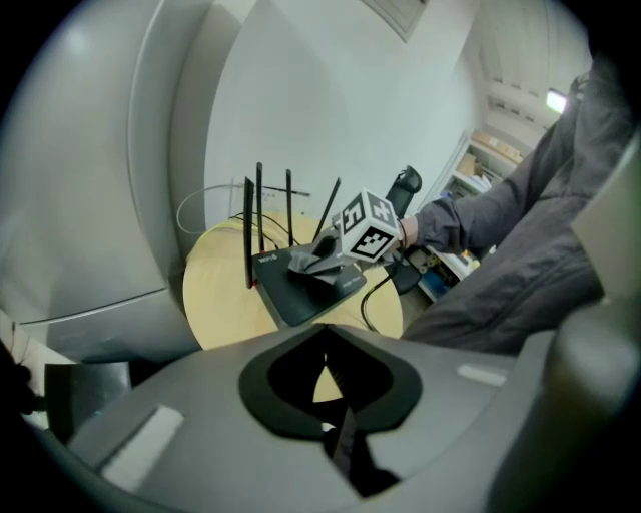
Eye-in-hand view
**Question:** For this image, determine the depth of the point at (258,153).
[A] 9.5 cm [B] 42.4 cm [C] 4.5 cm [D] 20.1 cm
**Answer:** [B] 42.4 cm

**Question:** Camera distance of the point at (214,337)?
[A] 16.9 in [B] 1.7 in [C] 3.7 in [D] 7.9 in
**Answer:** [D] 7.9 in

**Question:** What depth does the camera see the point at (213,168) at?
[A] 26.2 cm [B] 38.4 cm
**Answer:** [B] 38.4 cm

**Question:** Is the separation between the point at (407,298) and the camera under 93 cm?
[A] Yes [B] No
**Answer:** [B] No

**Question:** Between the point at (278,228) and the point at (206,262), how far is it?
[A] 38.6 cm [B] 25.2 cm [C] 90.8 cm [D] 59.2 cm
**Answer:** [B] 25.2 cm

